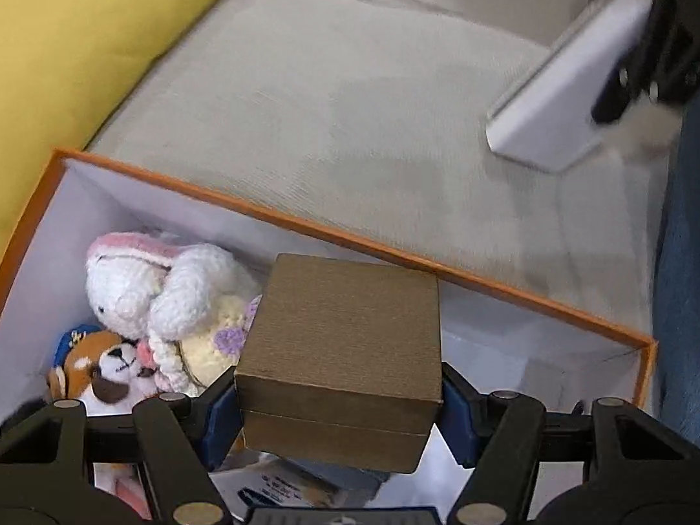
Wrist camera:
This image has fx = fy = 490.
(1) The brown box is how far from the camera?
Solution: Around 13.3 centimetres.
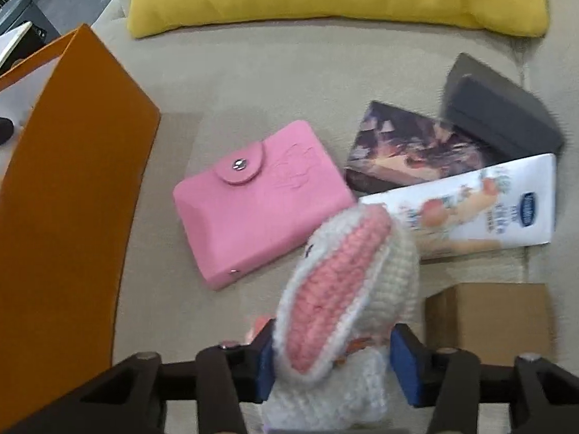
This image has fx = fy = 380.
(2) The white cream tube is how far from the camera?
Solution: Around 19.9 centimetres.
